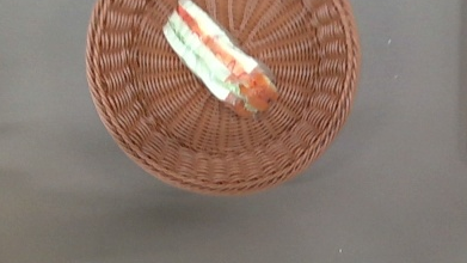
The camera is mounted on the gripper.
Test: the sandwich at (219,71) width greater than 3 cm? yes
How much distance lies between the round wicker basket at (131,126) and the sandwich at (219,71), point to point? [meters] roughly 0.15 m
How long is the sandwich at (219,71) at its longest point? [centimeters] It comes to about 14 cm.
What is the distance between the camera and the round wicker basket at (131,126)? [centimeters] That's 53 cm.
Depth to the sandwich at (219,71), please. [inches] That's 17 in.
